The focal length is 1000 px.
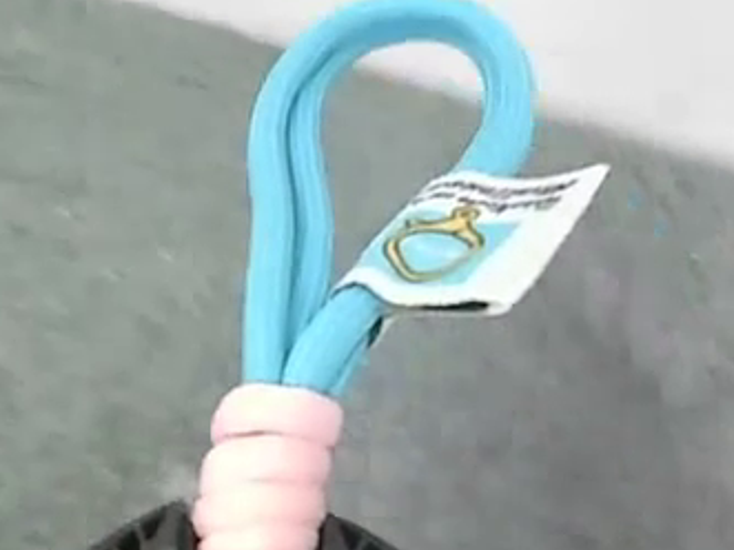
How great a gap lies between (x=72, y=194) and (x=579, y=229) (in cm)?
20.8

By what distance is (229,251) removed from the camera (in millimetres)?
393

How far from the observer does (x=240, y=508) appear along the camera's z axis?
0.13 metres

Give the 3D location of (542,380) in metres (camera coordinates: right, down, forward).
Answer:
(0.068, 0.041, 0.389)

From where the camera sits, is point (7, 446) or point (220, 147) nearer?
point (7, 446)

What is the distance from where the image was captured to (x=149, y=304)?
0.38 m

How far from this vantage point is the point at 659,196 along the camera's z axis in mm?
443

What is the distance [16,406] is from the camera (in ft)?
1.14

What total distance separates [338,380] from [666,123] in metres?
0.36

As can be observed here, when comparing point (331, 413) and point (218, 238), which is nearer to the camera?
point (331, 413)

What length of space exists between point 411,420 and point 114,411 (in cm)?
10.9

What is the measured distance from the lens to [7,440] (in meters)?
0.34

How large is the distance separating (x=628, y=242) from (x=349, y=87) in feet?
0.45

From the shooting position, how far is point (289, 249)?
0.14 metres

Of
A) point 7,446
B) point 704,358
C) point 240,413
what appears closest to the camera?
point 240,413

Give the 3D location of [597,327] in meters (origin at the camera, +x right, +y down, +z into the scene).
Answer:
(0.092, 0.021, 0.405)

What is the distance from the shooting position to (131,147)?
1.344 feet

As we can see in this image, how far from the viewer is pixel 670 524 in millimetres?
369

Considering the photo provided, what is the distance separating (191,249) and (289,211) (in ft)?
0.83

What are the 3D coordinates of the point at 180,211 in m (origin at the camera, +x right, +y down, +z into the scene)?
(-0.074, -0.025, 0.398)

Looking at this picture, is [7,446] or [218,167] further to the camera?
[218,167]

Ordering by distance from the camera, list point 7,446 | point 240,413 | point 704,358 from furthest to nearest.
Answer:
1. point 704,358
2. point 7,446
3. point 240,413

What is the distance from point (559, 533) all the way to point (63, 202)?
227mm
